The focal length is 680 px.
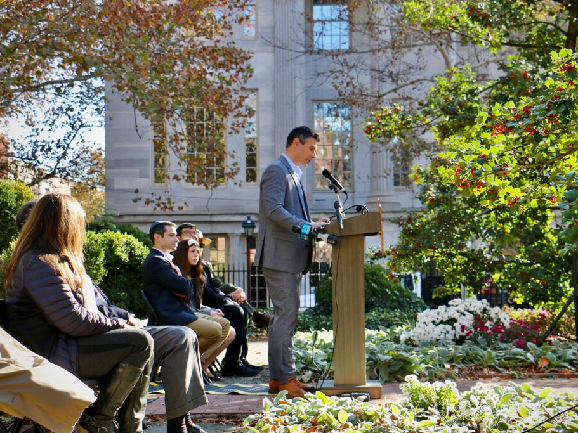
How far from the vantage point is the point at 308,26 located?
2189 cm

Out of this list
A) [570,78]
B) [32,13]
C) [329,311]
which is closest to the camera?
[570,78]

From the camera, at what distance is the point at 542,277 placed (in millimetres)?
8832

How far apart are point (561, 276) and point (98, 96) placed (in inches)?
600

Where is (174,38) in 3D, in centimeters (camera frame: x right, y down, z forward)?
(-252, -390, 1497)

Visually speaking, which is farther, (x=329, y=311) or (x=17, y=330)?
(x=329, y=311)

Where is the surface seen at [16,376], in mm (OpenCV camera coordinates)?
(-1230, 724, 3082)

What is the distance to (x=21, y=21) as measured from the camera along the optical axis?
379 inches

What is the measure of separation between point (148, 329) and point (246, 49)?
736 inches

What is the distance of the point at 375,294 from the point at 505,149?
361 inches

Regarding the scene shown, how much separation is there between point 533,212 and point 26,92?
39.4 ft

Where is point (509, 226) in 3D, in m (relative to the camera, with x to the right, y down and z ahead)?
(3.22, 0.14, 9.88)

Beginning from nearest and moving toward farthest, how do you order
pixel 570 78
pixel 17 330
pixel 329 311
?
pixel 17 330 → pixel 570 78 → pixel 329 311

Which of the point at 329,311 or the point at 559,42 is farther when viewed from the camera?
the point at 329,311

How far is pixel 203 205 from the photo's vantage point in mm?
21483

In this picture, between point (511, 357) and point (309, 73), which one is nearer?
point (511, 357)

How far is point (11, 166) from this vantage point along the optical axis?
18.7 metres

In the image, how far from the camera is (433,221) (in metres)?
9.99

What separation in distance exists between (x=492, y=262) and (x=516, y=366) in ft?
9.38

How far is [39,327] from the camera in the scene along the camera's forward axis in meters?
3.72

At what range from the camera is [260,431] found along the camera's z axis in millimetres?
4080

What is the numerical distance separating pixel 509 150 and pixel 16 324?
10.9 feet

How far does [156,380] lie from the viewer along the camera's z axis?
21.4 ft
